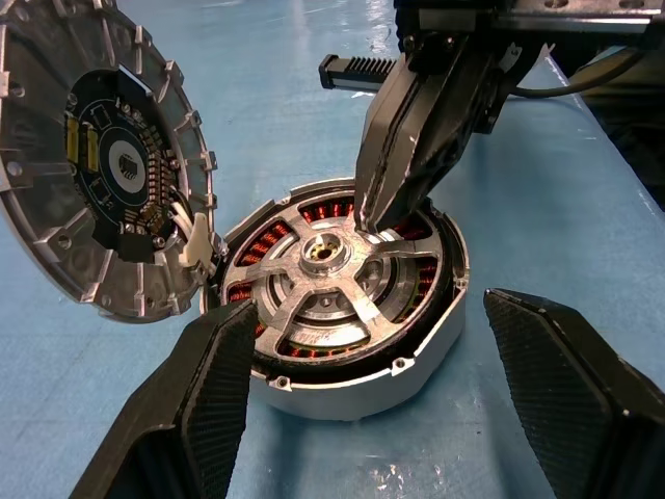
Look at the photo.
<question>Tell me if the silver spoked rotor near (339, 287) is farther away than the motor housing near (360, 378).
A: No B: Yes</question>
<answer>B</answer>
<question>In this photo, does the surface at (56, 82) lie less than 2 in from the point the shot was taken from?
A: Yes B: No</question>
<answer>B</answer>
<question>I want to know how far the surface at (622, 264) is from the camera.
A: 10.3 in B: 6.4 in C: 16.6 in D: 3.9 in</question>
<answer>B</answer>
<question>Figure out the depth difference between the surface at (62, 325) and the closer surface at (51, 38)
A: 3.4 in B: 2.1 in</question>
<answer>A</answer>
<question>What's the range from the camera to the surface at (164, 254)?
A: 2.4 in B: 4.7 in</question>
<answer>B</answer>
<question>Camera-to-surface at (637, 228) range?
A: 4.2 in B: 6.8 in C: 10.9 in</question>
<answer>B</answer>
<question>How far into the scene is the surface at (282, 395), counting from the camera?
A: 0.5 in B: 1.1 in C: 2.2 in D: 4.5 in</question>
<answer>D</answer>
